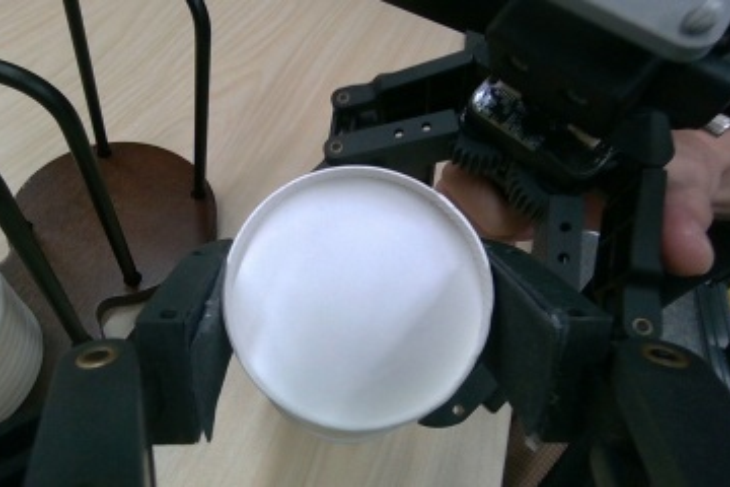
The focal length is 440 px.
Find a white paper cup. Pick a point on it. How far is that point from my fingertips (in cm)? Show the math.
Where the fingertips would meet: pixel (348, 273), depth ≈ 11.4 cm
White paper cup: pixel (359, 281), depth ≈ 8.6 cm
Forward = object depth - fingertip depth = 8.6 - 11.4 = -2.8 cm
Right of the fingertips ≈ 0.0 cm
Down from the fingertips ≈ 0.0 cm
Straight-line distance = √(forward² + right² + down²) = √((-2.8)² + 0.0² + 0.0²) = 2.8 cm
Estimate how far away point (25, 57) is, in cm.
31.2
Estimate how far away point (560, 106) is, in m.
0.136
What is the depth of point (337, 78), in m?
0.364
